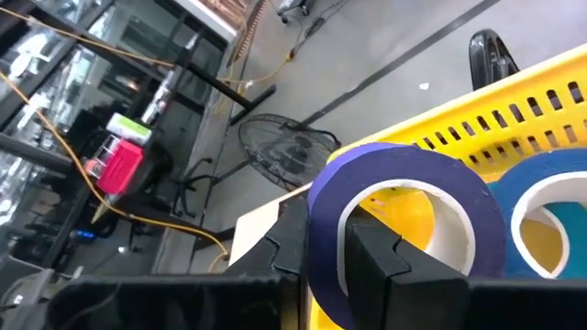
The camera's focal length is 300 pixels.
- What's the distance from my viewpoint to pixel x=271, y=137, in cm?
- roughly 137.9 centimetres
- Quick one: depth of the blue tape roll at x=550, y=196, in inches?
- roughly 4.7 inches
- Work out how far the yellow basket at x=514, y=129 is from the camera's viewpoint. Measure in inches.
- roughly 5.7 inches
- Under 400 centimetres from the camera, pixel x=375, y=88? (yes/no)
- yes
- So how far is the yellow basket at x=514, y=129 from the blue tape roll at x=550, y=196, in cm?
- roughly 4.0 centimetres
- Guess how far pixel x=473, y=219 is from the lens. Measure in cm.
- roughly 9.0 centimetres
